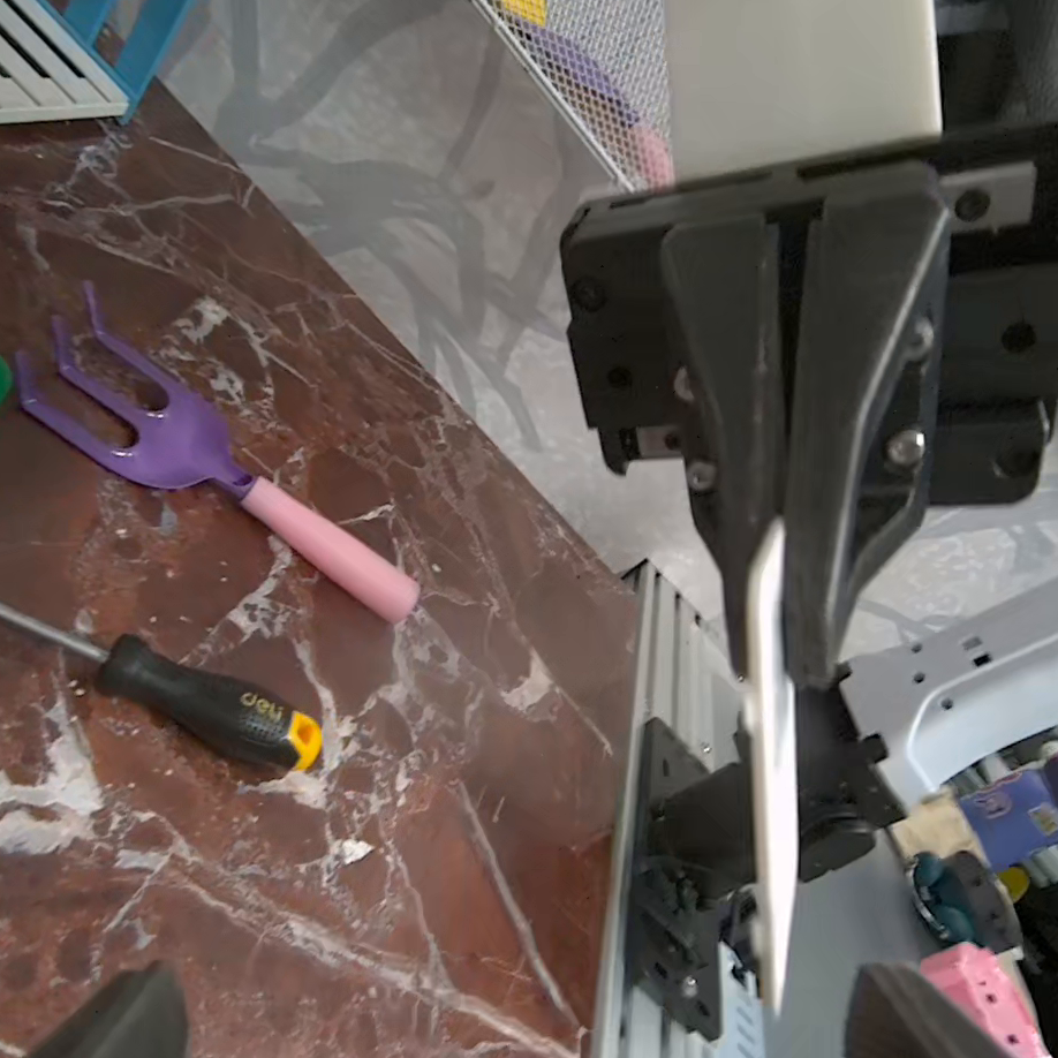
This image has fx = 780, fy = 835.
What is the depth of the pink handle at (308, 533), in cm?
39.0
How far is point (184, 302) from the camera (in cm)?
45.9
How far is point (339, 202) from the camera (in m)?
0.67
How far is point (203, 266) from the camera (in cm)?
49.2
